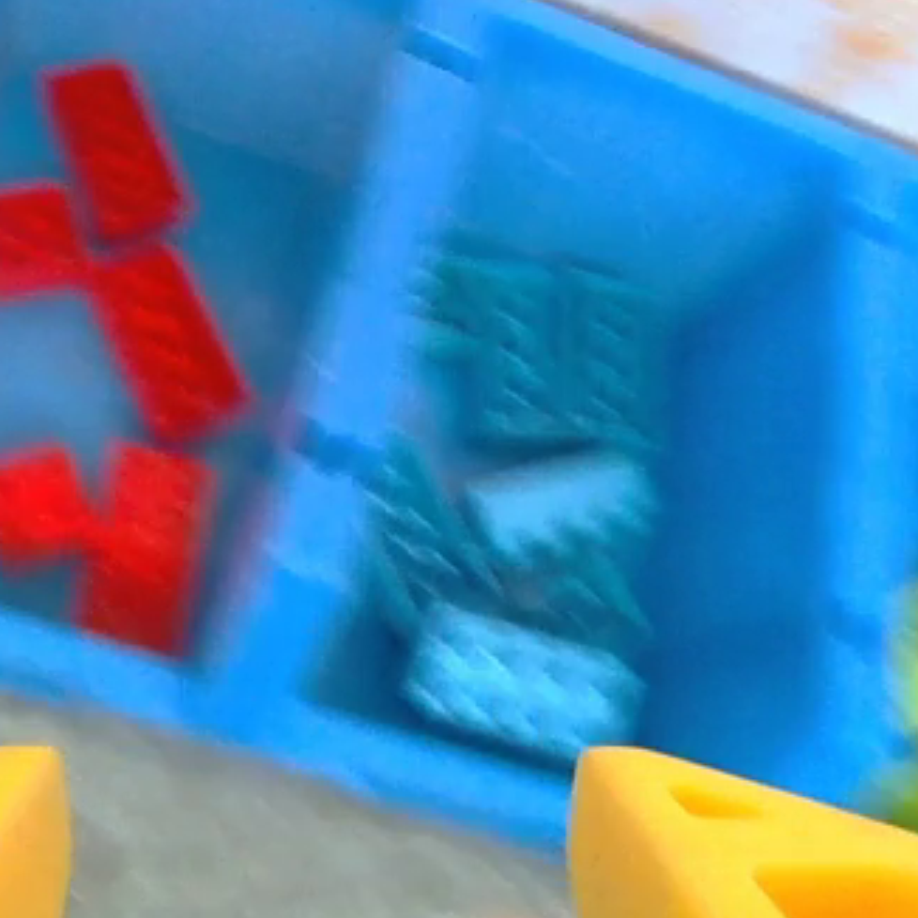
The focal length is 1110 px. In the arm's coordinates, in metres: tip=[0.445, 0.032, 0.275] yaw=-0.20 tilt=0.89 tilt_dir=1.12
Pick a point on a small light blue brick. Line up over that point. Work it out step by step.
Small light blue brick: pixel (522, 688)
Going straight down, the gripper lands at: (72, 844)
Gap right in the image ≈ 0.128 m
Gap up in the image ≈ 0.043 m
Image right, in the arm's axes = (cos(yaw), sin(yaw)) = (cos(-0.20), sin(-0.20)) = (0.980, -0.199)
Image up, in the arm's axes = (-sin(yaw), cos(yaw)) = (0.199, 0.980)
Move = gap right · image right + gap up · image up = 0.128 · (0.980, -0.199) + 0.043 · (0.199, 0.980) = (0.134, 0.017) m
Target = tip + move = (0.445, 0.032) + (0.134, 0.017) = (0.579, 0.049) m
Length of the move = √(0.134² + 0.017²) = 0.135 m
Lined up before the move (within 0.02 m)? 0.135 ≥ 0.02, so no
